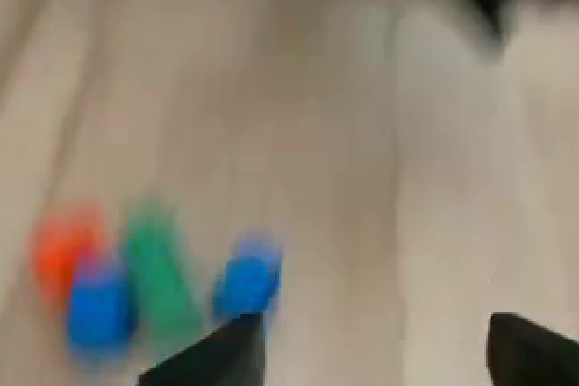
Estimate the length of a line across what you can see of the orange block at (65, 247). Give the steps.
Actual size ≈ 4.6 cm
Edge pixels: (39, 286), (92, 208)
Size in the image = √((92 - 39)² + (286 - 208)²) = 94 px
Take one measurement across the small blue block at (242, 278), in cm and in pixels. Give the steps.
Actual size ≈ 2.7 cm
Edge pixels: (225, 269), (274, 296)
Size in the image = √((274 - 225)² + (296 - 269)²) = 56 px
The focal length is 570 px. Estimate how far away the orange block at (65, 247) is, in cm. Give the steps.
Distance = focal length · actual size / size in the image = 570 · 4.6 / 94 = 27.9 cm
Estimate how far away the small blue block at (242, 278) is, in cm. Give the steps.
Distance = focal length · actual size / size in the image = 570 · 2.7 / 56 = 27.5 cm
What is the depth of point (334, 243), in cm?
29.6
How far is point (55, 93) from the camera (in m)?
0.315
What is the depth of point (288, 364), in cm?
26.0
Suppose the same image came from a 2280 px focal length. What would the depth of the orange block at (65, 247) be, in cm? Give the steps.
Distance = focal length · actual size / size in the image = 2280 · 4.6 / 94 = 111.6 cm
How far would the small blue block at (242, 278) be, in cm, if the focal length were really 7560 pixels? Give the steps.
Distance = focal length · actual size / size in the image = 7560 · 2.7 / 56 = 364.5 cm
